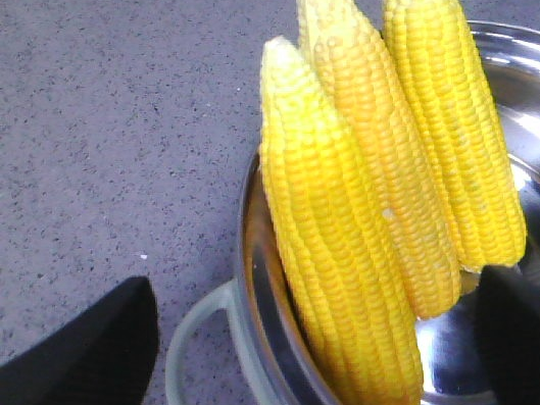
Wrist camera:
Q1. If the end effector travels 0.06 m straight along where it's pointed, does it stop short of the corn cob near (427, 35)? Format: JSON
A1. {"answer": true}

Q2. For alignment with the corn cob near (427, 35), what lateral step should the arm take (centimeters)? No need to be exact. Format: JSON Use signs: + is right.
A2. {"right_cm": 5}

